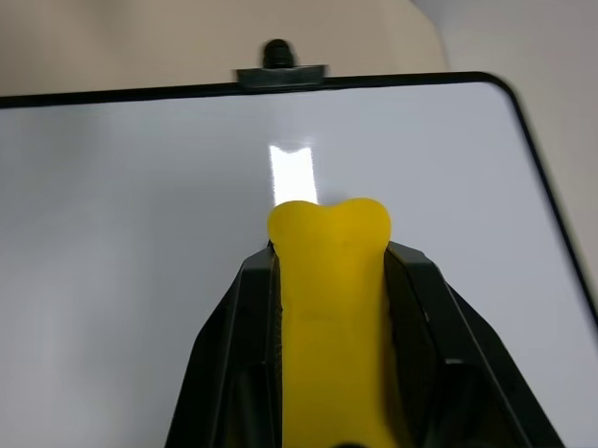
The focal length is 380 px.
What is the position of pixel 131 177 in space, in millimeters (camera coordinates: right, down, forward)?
(-49, -13, 110)

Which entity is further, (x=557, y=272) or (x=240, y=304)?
(x=557, y=272)

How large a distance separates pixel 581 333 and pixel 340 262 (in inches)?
2.94

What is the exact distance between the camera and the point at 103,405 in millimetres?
92

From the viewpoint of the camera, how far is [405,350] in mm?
78

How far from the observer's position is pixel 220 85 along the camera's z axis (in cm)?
12.0

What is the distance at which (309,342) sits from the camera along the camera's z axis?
0.09m

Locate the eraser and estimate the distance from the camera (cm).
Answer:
[328, 321], 8.7 cm

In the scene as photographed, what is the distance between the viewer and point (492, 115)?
0.420 ft

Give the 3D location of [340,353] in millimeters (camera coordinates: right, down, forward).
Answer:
(9, 29, 84)

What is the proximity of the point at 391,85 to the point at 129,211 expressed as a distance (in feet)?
0.30

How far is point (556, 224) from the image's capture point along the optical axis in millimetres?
119

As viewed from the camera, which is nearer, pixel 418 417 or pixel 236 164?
pixel 418 417

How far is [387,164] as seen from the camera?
0.391ft

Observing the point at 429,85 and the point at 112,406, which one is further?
the point at 429,85

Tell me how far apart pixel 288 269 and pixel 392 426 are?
0.133 ft

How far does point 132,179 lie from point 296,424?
7.9 cm

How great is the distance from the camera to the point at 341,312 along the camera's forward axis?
88mm
